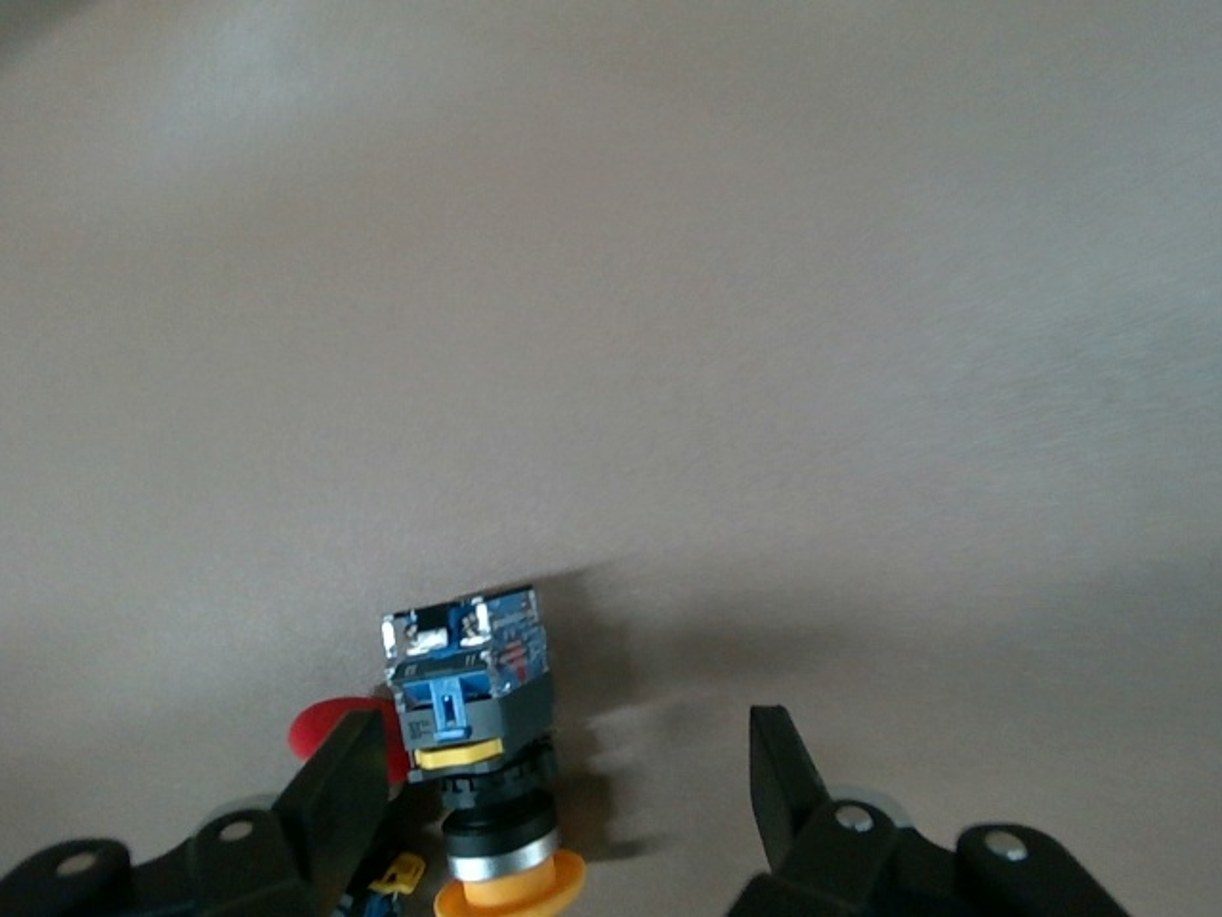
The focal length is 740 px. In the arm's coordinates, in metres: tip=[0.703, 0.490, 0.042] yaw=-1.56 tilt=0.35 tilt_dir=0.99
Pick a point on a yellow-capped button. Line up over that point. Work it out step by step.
Yellow-capped button: at (466, 736)
Spot straight below the gripper: (621, 687)
Error right in the image ≈ -0.028 m
Error up in the image ≈ -0.005 m
Image right, in the arm's axes = (cos(yaw), sin(yaw)) = (cos(-1.56), sin(-1.56)) = (0.011, -1.000)
Image up, in the arm's axes = (-sin(yaw), cos(yaw)) = (1.000, 0.011)
Move = error right · image right + error up · image up = -0.028 · (0.011, -1.000) + (-0.005) · (1.000, 0.011) = (-0.005, 0.028) m
Goal = tip + move = (0.703, 0.490) + (-0.005, 0.028) = (0.698, 0.518) m
Length of the move = √((-0.005)² + 0.028²) = 0.028 m
Lined up already (within 0.02 m)? 0.028 ≥ 0.02, so no
